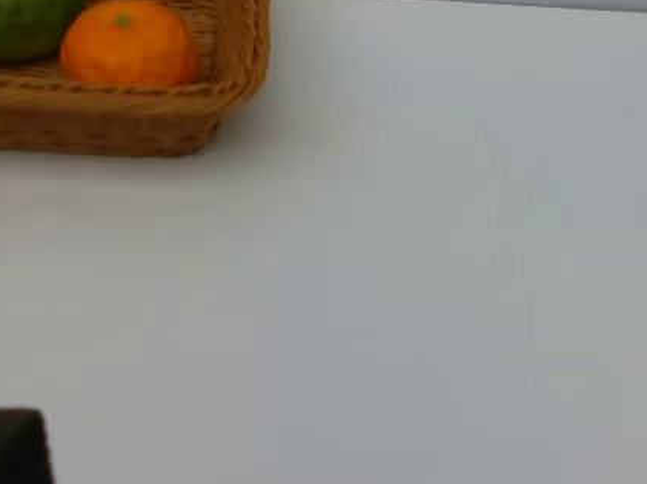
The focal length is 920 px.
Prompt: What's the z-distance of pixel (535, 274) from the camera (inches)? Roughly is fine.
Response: ~20 in

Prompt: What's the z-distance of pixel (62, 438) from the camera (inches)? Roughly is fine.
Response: ~17 in

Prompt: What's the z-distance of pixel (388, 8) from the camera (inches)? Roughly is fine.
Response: ~27 in

